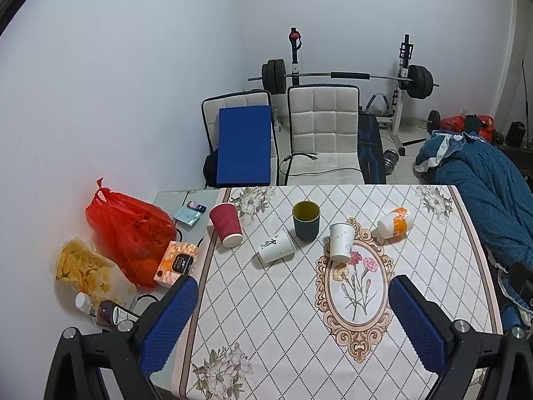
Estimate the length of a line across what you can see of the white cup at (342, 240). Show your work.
True size: about 10.0 cm
Endpoints: (342, 223), (342, 262)
Size in pixels = 262 - 223 = 39 px
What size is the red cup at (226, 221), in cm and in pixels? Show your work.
True size: about 12.7 cm
Endpoints: (219, 204), (236, 245)
Size in pixels = sqrt((236 - 219)^2 + (245 - 204)^2) = 44 px
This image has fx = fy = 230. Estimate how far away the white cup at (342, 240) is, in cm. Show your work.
Distance = focal length * true size / size in pixels = 230 * 10.0 / 39 = 59.0 cm
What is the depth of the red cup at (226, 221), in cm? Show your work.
Distance = focal length * true size / size in pixels = 230 * 12.7 / 44 = 66.4 cm
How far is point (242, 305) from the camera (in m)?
0.534
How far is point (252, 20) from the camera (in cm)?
157.3
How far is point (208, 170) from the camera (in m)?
1.259
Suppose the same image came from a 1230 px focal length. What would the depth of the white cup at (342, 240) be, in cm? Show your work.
Distance = focal length * true size / size in pixels = 1230 * 10.0 / 39 = 315.4 cm
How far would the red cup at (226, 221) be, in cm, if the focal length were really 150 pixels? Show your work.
Distance = focal length * true size / size in pixels = 150 * 12.7 / 44 = 43.3 cm
